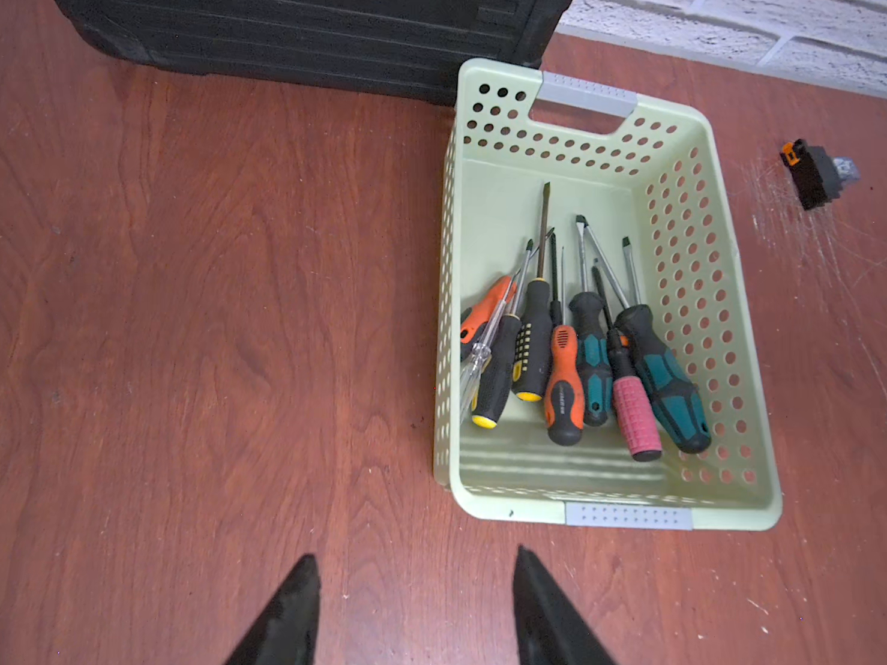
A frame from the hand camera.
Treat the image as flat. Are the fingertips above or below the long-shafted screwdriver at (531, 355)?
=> below
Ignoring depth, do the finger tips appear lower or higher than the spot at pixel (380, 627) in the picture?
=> higher
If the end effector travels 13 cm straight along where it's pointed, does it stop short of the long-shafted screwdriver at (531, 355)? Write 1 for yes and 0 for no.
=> 1
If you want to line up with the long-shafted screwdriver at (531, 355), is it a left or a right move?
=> right
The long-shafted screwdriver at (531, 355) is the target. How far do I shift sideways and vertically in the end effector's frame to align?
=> 8.4 cm right, 6.7 cm down
